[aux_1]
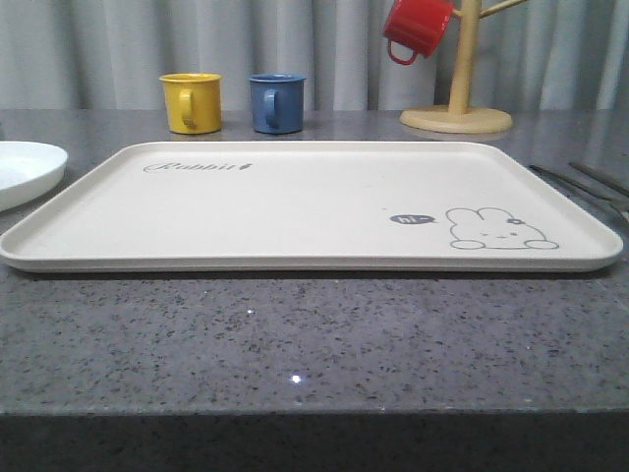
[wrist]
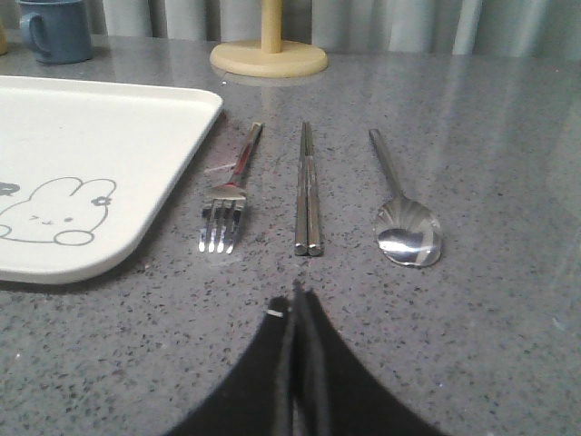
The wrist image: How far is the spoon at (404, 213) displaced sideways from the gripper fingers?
My estimate is 65 mm right.

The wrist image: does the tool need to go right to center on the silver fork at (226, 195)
Nope.

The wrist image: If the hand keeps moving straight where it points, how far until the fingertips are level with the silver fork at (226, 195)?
148 mm more.

